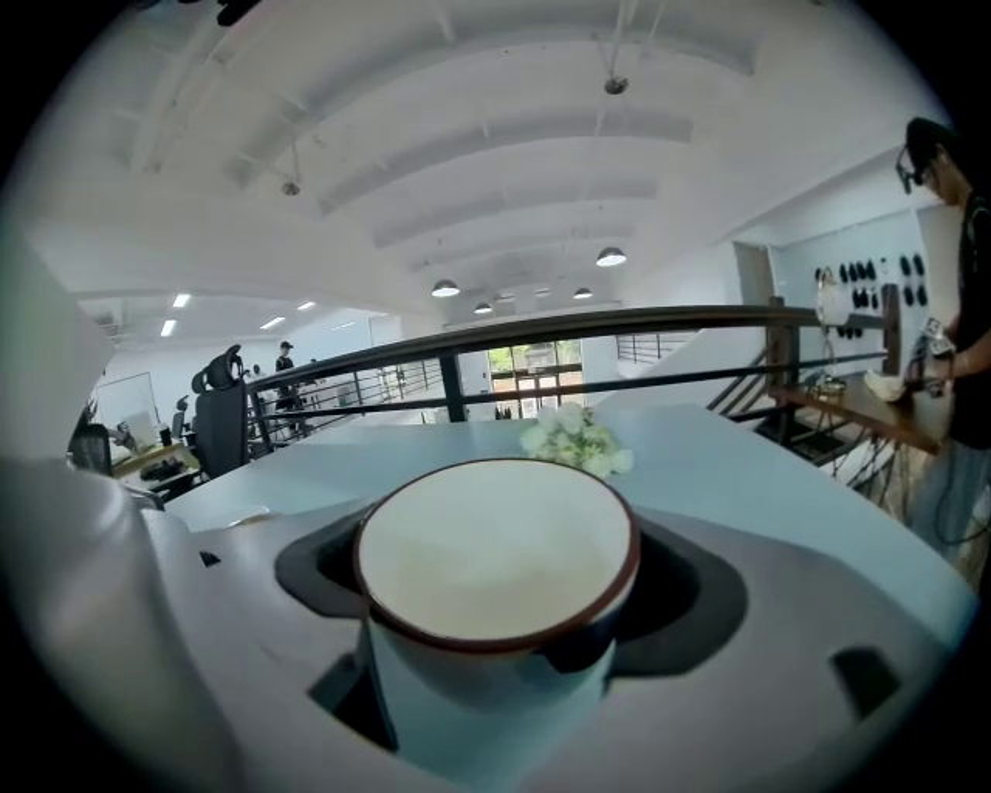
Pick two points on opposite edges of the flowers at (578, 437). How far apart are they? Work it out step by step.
Actual span ≈ 15.0 cm
Edge pixels: (533, 424), (632, 453)
Span in pixels = √((632 - 533)² + (453 - 424)²) = 103 px
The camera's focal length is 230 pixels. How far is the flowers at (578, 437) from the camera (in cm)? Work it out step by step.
Distance = focal length · actual span / span in pixels = 230 · 15.0 / 103 = 33.5 cm
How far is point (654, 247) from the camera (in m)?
3.738
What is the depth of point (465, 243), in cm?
440.4
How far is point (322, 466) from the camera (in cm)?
43.4
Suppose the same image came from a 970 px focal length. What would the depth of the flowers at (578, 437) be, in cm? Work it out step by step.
Distance = focal length · actual span / span in pixels = 970 · 15.0 / 103 = 141.3 cm
